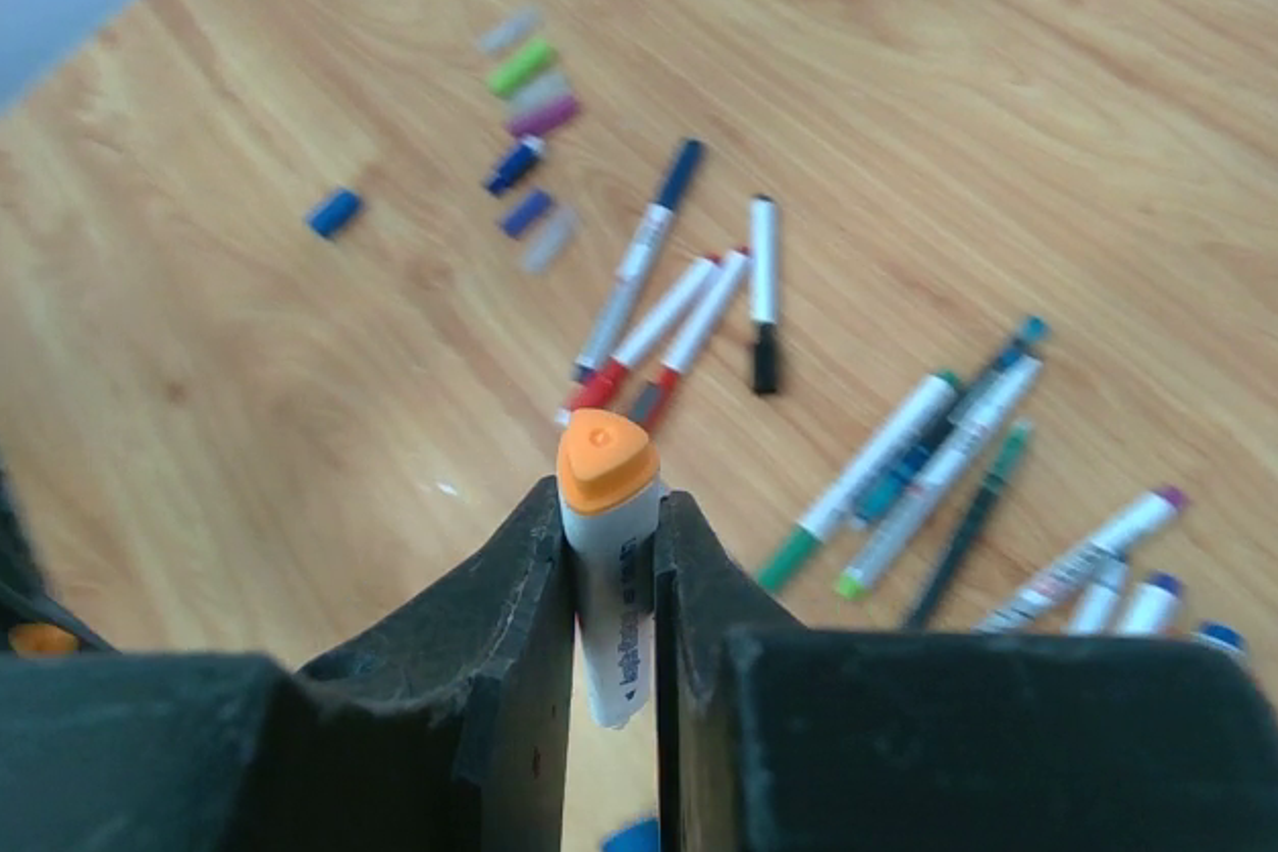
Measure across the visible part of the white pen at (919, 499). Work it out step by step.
Physical size: about 12.6 cm
Opposite edges: (847, 591), (1031, 358)
Apparent size = sqrt((1031 - 847)^2 + (591 - 358)^2) = 297 px
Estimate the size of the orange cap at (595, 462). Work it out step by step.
Physical size: about 1.3 cm
Opposite edges: (557, 462), (657, 462)
Apparent size = 657 - 557 = 100 px
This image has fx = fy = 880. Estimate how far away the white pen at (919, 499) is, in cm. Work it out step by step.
Depth = focal length * physical size / apparent size = 880 * 12.6 / 297 = 37.3 cm
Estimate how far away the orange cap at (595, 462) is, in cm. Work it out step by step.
Depth = focal length * physical size / apparent size = 880 * 1.3 / 100 = 11.4 cm
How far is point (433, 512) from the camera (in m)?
0.43
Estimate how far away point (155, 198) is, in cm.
57.5
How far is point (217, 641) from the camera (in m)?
0.44
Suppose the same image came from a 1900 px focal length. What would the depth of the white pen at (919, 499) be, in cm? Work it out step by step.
Depth = focal length * physical size / apparent size = 1900 * 12.6 / 297 = 80.6 cm
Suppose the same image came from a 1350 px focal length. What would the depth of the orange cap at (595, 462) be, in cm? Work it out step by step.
Depth = focal length * physical size / apparent size = 1350 * 1.3 / 100 = 17.6 cm
